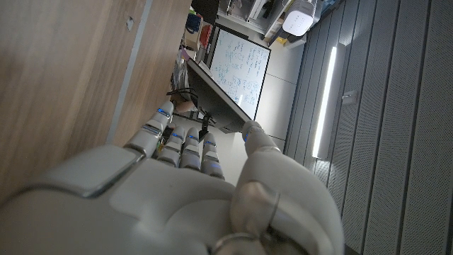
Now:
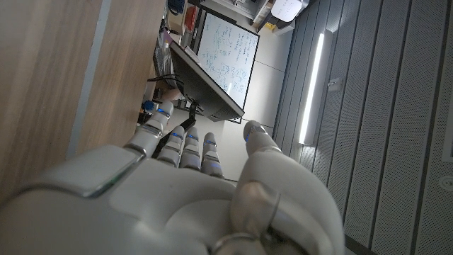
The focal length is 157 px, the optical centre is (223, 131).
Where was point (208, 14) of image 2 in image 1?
[221, 30]
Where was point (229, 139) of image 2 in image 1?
[240, 151]
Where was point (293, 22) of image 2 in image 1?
[304, 36]
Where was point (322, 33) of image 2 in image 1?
[335, 47]
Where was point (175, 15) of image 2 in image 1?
[191, 33]
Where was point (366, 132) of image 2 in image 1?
[385, 147]
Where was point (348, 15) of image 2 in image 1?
[362, 29]
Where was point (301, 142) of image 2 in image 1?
[315, 155]
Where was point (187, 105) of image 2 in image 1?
[200, 117]
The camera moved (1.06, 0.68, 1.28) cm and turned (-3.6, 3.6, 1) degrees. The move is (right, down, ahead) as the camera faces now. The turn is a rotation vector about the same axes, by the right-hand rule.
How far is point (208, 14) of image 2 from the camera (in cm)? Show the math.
Same point in image 1: (221, 30)
Lens distortion: small, but non-square pixels can throw off triangulation
Estimated depth ≈ 196.1 cm
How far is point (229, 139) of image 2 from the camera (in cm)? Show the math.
Same point in image 1: (240, 151)
Lens distortion: small
With the camera's turn undone = (240, 151) rotated by (3.6, -3.6, -1) degrees = (230, 141)
Parallax in y = 141 - 139 = 2 px, too small to triangulate
Estimated depth ≈ 226.3 cm
